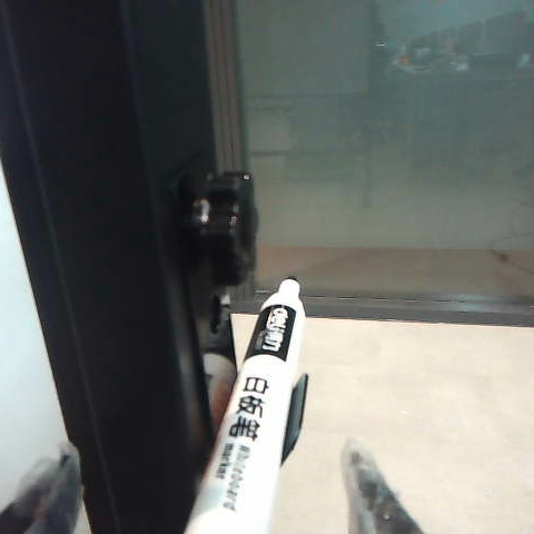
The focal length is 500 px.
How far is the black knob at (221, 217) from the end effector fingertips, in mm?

47 mm.

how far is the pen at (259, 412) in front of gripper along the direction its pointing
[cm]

2.2 cm.

